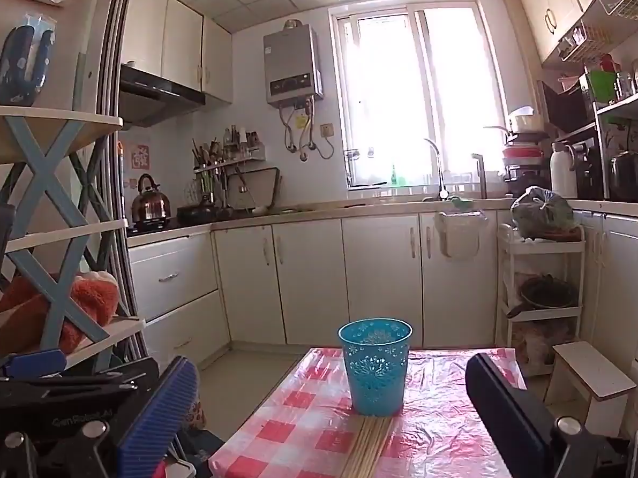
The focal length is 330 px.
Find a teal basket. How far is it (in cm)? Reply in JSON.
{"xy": [383, 371], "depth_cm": 55.0}
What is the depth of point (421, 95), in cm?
191.2
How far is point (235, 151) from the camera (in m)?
2.105
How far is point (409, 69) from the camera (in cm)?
190.0
